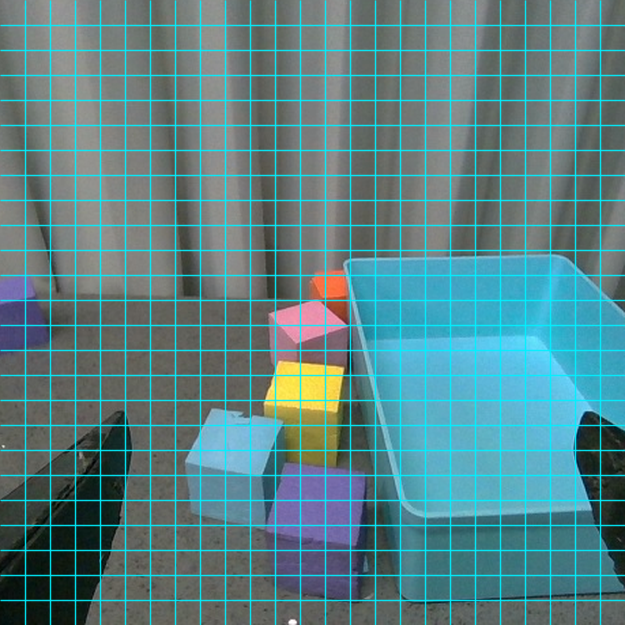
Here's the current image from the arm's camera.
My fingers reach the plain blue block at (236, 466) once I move 2.1 in to the left, 8.8 in down and 7.9 in forward.
